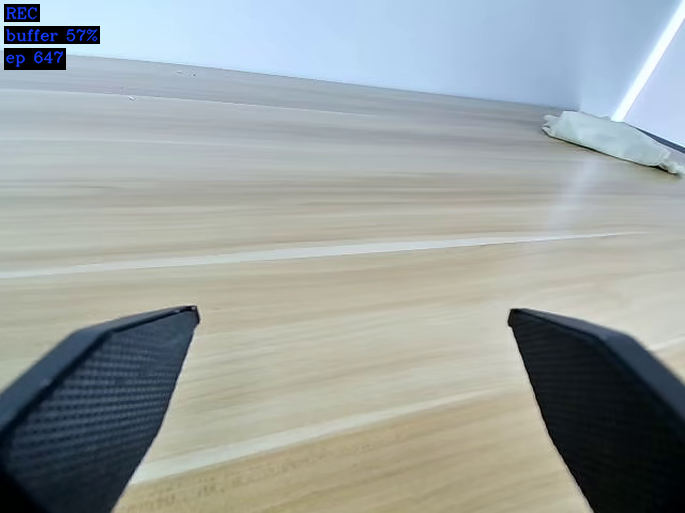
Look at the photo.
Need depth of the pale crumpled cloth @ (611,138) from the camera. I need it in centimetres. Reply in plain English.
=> Close to 53.2 centimetres.
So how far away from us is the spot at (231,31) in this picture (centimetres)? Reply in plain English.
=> It's roughly 50.5 centimetres from the lens.
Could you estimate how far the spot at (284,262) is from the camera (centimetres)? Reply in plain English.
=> It's roughly 22.2 centimetres from the lens.
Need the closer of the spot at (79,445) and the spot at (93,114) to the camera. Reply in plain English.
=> I'd say the spot at (79,445).
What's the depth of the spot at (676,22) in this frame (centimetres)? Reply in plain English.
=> Maybe 63.5 centimetres.
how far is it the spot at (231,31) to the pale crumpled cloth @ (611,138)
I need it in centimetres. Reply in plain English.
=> Straight line: 63.5 centimetres.
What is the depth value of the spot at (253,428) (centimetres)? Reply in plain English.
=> It's roughly 13.9 centimetres from the lens.
